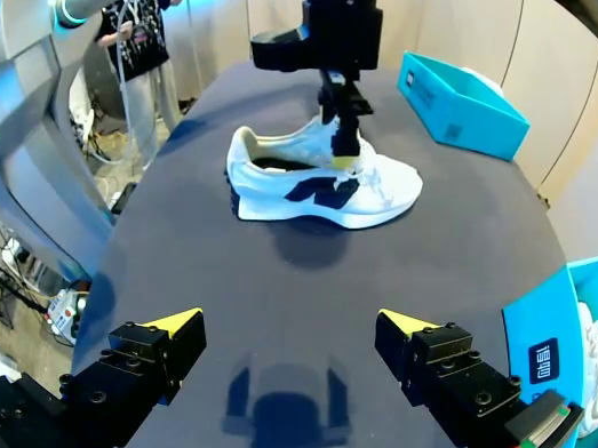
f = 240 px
Q1. Find out if point (217, 182) is farther than 69 centimetres from the camera
A1. Nope.

Q2. As seen in the photo, which lies farther from the camera: point (310, 242) or point (428, 80)?
A2. Comparing how far point (310, 242) and point (428, 80) are from the camera, the farther is point (428, 80).

Q3. Give the depth of point (270, 414) relative to the camera.
A3. Point (270, 414) appears at a camera distance of 19.7 centimetres.

Q4. How far does point (151, 334) lie from the point of view of this shot?
A4. From the viewpoint of this photo, point (151, 334) is 7.1 centimetres away.

Q5. Depth-wise, which is further back, point (206, 258) or point (417, 128)?
A5. Comparing point (417, 128) and point (206, 258), the more distant object is point (417, 128).

Q6. I need the actual distance from point (270, 414) to point (428, 80), not the on-screen one.
A6. The real-world distance between point (270, 414) and point (428, 80) is approximately 74.4 centimetres.

